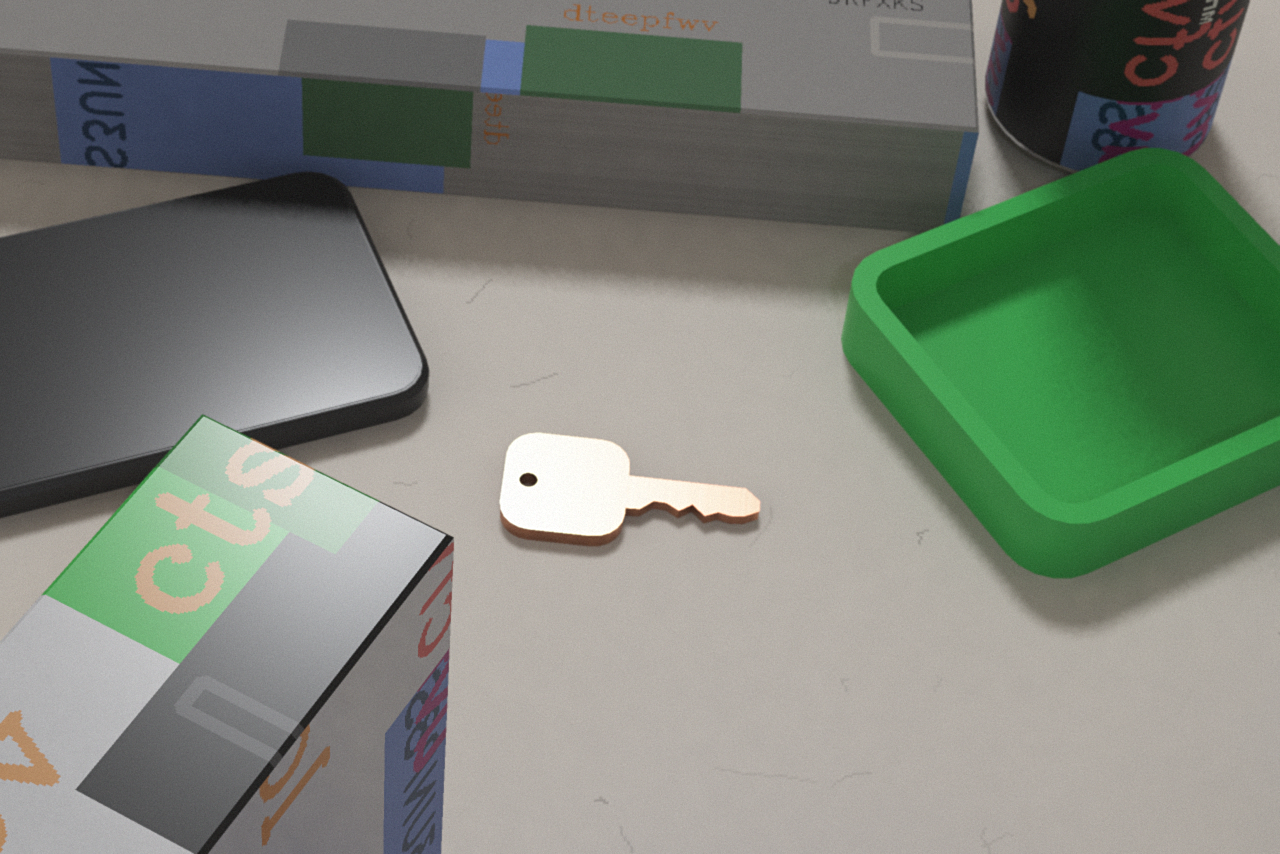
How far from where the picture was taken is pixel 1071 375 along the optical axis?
0.616 meters

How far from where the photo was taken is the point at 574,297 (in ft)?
2.048

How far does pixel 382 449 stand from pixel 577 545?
0.046 m

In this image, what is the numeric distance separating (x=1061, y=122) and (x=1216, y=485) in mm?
101

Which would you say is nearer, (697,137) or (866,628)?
(866,628)

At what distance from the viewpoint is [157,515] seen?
37.0 cm

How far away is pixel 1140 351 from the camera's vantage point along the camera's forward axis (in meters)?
0.622

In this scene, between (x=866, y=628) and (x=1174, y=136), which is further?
(x=1174, y=136)

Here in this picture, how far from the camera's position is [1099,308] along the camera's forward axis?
0.630 metres

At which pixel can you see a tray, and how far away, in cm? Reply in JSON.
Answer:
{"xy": [1084, 358], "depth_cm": 62.0}

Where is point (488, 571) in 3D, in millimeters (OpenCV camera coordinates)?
(-30, 29, 575)

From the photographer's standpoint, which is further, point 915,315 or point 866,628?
point 915,315

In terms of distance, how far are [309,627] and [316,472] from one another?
0.025 meters

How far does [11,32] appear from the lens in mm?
617

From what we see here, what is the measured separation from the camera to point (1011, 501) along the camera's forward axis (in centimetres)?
57.8

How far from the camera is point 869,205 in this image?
0.638 meters

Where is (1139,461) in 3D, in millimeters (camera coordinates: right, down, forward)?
(103, 7, 602)

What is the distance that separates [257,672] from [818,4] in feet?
1.060
